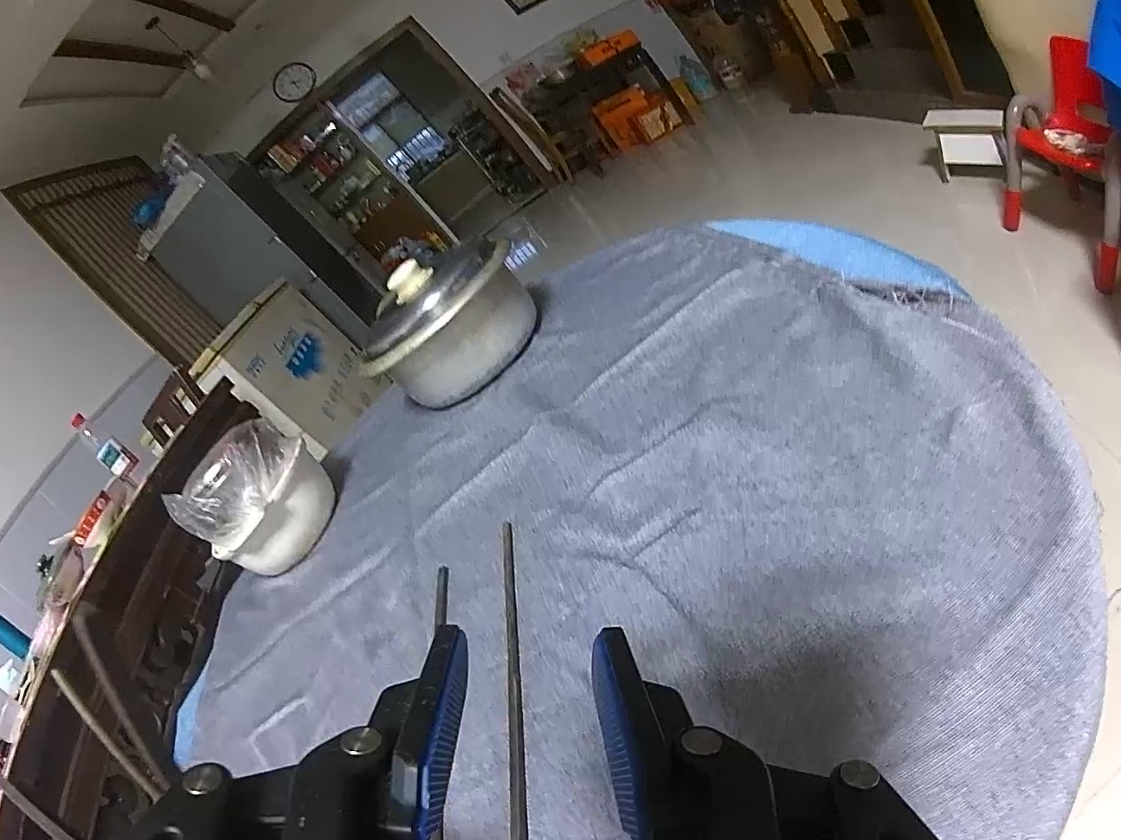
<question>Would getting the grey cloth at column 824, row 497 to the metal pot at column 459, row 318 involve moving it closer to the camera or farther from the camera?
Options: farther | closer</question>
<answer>farther</answer>
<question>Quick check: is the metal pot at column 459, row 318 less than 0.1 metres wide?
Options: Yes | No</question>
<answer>No</answer>
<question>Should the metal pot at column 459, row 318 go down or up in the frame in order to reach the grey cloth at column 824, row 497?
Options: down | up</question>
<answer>down</answer>
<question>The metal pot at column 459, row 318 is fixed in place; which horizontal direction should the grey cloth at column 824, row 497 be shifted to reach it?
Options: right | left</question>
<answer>left</answer>
